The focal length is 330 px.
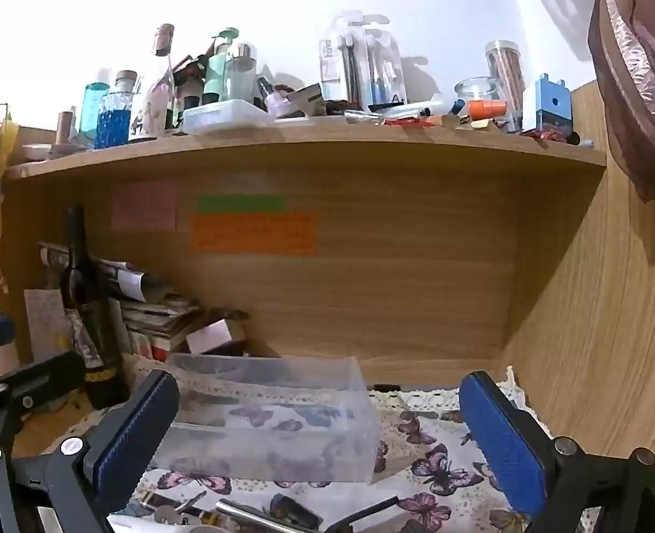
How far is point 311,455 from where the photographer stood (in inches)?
11.24

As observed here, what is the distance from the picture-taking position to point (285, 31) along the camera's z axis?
0.458 metres

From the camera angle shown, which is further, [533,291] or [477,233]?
[477,233]

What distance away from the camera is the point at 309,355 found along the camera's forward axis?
1.751 feet

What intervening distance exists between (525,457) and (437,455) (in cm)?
33.5

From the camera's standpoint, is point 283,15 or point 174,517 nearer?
point 174,517

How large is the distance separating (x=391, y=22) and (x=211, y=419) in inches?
26.10

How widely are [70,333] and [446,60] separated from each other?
69.8 centimetres

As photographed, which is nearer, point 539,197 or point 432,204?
point 539,197

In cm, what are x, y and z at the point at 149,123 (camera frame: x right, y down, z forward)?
(-19.5, -16.1, 30.8)

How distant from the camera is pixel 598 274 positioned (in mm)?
257

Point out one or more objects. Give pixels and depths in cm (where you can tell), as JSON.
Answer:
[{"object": "brush", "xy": [370, 511], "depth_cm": 22.2}, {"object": "dark clip", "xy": [295, 511], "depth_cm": 25.1}, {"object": "metal rod", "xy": [263, 516], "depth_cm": 23.6}, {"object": "wooden wall", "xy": [652, 330]}]

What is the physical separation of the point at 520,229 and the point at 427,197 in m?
0.156

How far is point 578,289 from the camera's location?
291 mm

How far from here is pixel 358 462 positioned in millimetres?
290

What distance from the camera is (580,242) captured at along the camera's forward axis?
0.955 feet

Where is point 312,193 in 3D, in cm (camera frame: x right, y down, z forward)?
(-2.1, -10.8, 48.7)

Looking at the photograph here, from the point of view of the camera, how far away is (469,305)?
0.491 metres
